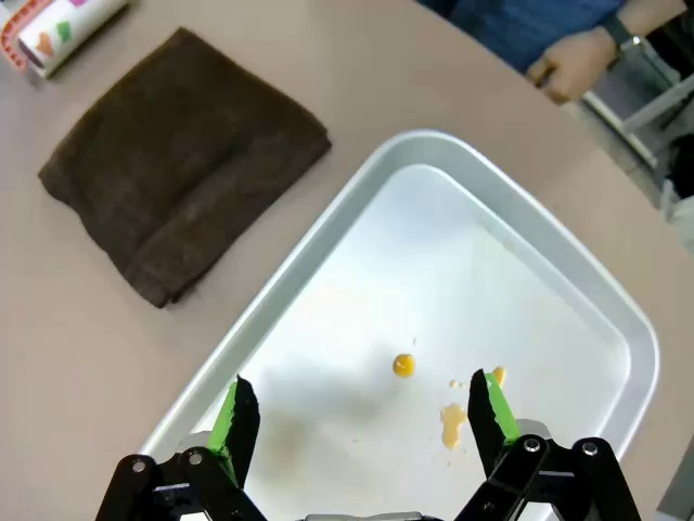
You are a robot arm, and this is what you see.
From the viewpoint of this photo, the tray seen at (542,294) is 273 millimetres away.
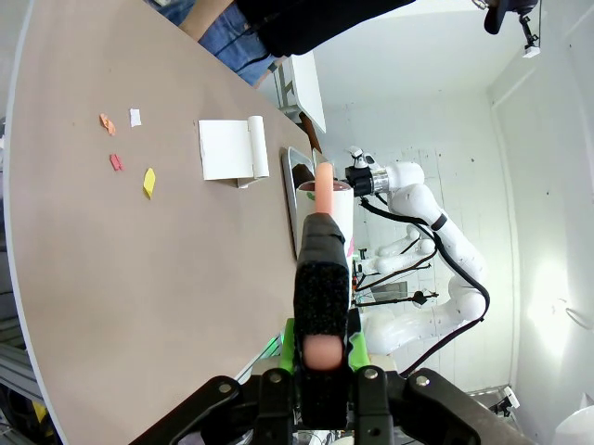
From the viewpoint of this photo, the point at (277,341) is 751 millimetres away.
